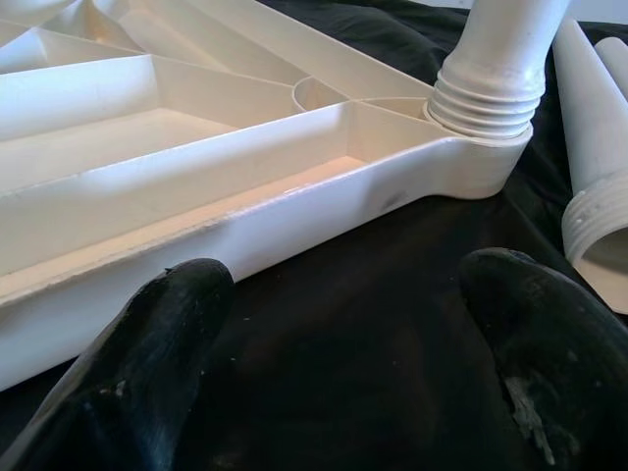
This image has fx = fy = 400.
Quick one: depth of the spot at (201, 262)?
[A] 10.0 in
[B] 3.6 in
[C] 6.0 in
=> [B] 3.6 in
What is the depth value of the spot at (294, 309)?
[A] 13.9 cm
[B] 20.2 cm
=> [A] 13.9 cm
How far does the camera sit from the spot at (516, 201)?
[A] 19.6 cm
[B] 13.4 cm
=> [A] 19.6 cm
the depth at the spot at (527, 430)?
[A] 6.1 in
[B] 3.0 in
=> [B] 3.0 in
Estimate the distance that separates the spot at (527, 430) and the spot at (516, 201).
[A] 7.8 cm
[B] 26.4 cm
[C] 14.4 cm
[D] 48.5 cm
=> [C] 14.4 cm
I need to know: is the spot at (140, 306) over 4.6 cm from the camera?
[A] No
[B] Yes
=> [B] Yes
